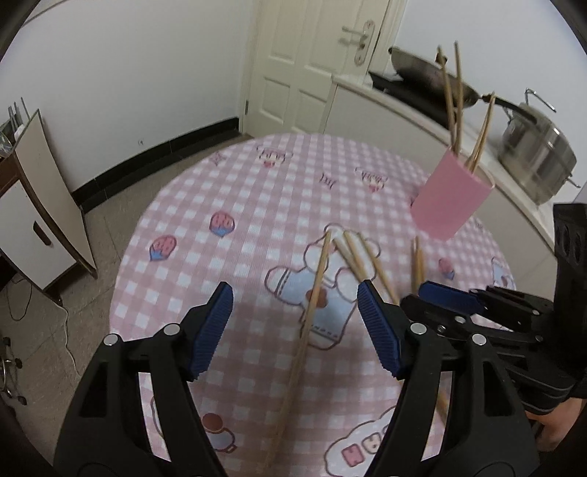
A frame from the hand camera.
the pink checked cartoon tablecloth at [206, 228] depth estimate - 0.216 meters
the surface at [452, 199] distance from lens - 0.225 meters
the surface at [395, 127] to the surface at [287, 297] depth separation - 0.297 meters
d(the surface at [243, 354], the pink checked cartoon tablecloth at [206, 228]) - 0.127 meters
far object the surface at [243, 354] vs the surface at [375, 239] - the surface at [375, 239]
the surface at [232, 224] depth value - 0.226 meters
